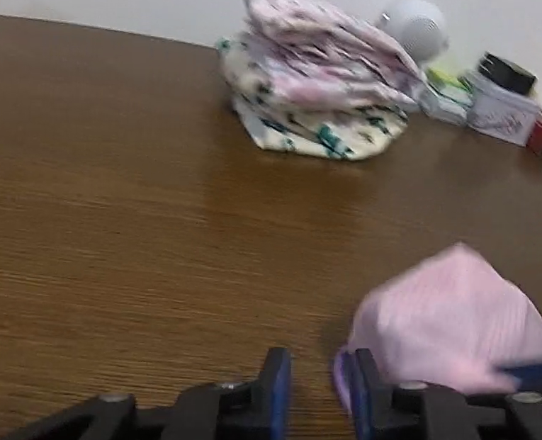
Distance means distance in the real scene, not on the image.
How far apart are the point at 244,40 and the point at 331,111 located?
98 mm

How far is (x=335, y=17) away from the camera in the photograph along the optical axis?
1.207 ft

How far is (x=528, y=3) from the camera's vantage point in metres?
0.62

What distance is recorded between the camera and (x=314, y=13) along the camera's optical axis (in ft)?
1.19

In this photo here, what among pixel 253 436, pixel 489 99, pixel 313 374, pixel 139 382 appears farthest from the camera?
pixel 489 99

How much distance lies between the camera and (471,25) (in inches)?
24.89

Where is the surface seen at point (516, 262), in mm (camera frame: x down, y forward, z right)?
(31, 359, 180)

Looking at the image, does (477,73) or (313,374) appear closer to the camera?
(313,374)

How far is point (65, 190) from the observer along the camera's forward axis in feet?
0.92

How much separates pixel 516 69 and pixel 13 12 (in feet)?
2.11

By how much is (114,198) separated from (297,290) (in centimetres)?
11.5

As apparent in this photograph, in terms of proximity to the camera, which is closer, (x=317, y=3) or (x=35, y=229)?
(x=35, y=229)

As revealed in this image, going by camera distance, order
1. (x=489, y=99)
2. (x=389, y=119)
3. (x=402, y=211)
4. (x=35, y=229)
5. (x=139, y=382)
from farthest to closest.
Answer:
(x=489, y=99), (x=389, y=119), (x=402, y=211), (x=35, y=229), (x=139, y=382)

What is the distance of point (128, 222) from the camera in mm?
274

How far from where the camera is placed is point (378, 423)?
0.10 m

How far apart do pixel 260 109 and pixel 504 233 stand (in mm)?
220

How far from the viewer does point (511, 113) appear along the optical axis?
0.63m

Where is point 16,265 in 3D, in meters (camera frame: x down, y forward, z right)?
(0.020, 0.222, -0.117)

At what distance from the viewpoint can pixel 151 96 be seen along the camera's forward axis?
16.80 inches

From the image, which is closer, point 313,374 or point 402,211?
point 313,374

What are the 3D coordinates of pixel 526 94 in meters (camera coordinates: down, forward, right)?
(-0.171, 0.632, 0.338)

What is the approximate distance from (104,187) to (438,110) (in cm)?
45.6

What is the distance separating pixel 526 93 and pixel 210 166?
49.2cm
